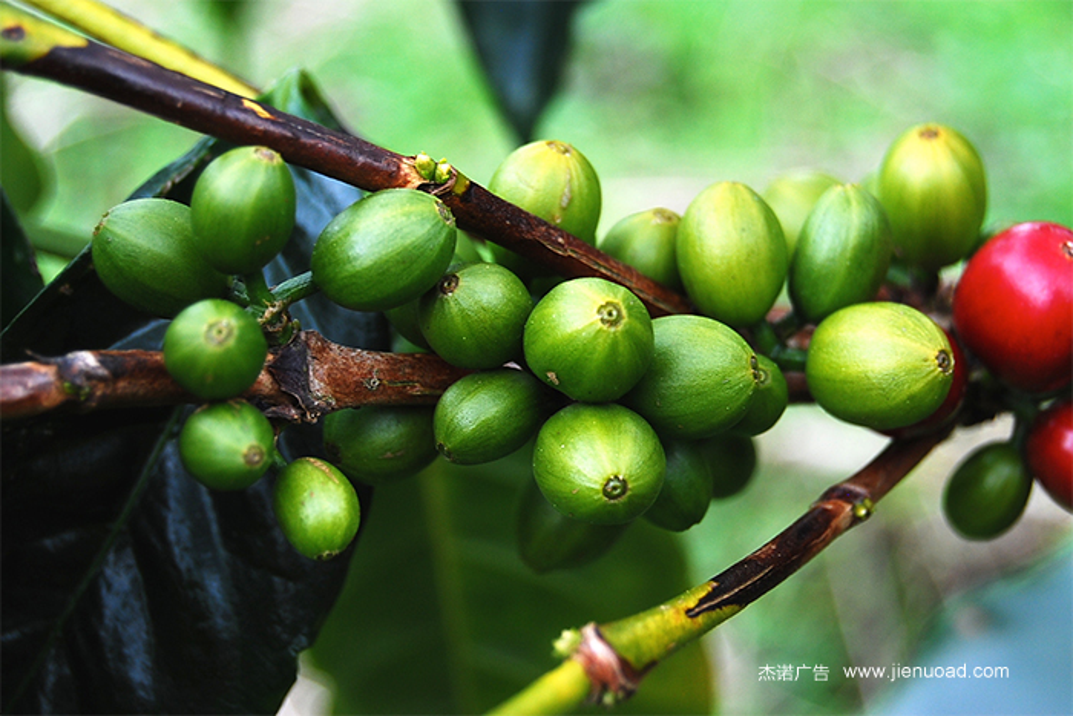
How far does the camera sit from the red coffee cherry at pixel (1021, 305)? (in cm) The depth is 12.8 centimetres.
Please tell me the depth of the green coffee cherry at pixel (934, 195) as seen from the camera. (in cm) 13.7 centimetres from the camera.
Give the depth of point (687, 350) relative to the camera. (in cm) Depth: 11.3 centimetres.
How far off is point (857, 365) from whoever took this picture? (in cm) It's 11.8 centimetres away.
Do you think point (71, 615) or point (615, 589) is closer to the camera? It's point (71, 615).
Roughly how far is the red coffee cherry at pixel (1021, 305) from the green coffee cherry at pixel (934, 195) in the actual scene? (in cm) Around 1.5 centimetres.
